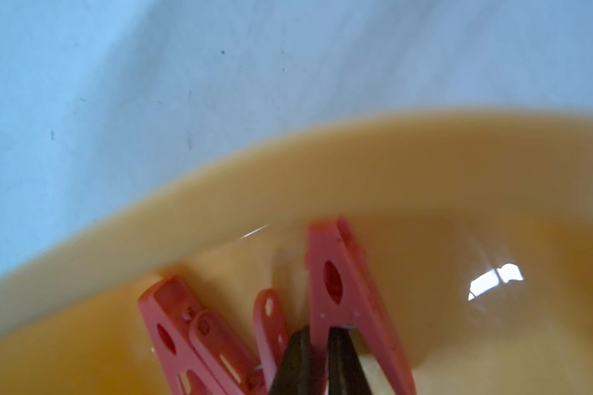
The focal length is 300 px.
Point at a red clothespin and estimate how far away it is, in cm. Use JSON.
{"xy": [210, 366], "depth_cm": 10.0}
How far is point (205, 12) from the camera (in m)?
0.083
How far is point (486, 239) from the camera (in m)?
0.082
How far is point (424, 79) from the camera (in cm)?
7.4
